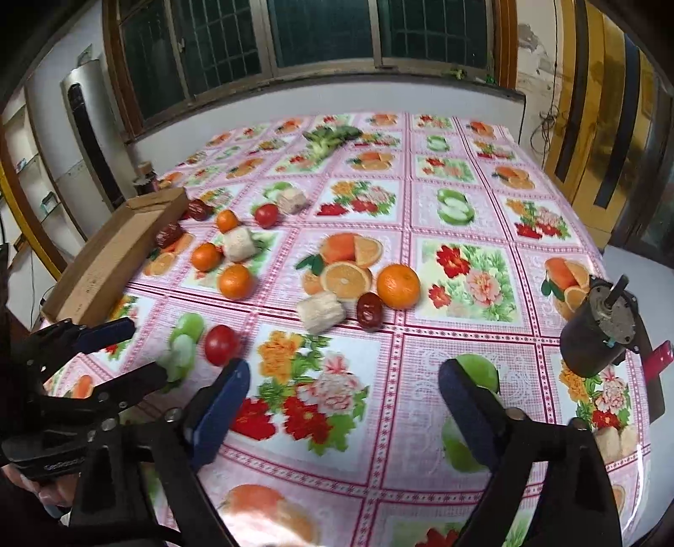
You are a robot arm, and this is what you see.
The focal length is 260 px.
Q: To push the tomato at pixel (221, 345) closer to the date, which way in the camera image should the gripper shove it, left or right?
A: right
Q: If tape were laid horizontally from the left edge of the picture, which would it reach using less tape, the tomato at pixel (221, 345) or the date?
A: the tomato
